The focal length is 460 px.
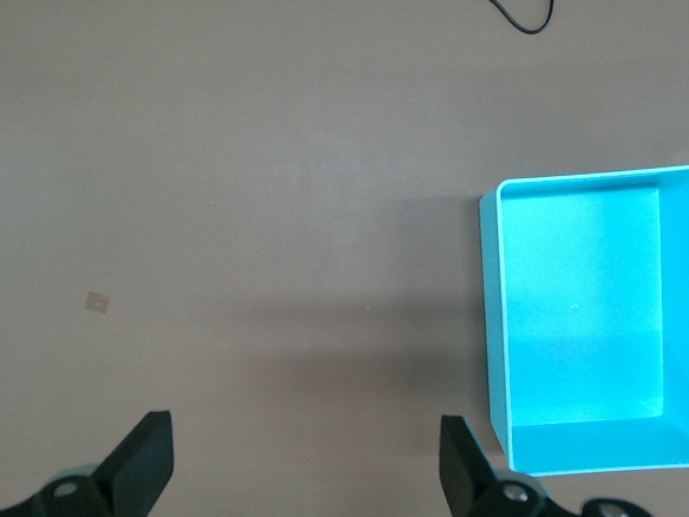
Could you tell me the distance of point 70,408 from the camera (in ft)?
1.970

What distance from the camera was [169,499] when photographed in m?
0.606

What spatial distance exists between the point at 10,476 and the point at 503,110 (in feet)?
2.647

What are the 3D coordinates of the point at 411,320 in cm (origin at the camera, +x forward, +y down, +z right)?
(58.1, 7.9, 8.4)

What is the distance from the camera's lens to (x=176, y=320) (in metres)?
0.588

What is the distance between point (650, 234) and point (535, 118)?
0.204 meters

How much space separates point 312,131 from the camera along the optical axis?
56.7 cm

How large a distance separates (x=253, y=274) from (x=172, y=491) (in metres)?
0.315

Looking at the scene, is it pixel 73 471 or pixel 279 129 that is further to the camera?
pixel 73 471

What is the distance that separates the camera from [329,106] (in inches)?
22.23

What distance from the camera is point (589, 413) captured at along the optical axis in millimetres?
582

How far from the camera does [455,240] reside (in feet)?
1.879

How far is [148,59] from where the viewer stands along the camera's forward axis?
565 mm

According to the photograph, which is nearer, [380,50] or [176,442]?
[380,50]

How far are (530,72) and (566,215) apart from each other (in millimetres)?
181

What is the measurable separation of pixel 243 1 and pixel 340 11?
0.120 meters

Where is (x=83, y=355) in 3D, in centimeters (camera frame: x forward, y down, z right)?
(59.5, 12.9, -34.5)

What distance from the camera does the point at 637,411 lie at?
1.907 ft

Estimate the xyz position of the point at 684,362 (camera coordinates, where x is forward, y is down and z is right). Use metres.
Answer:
(0.543, 0.125, 0.406)

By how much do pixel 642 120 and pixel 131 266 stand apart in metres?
0.664

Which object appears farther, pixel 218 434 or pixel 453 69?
pixel 218 434
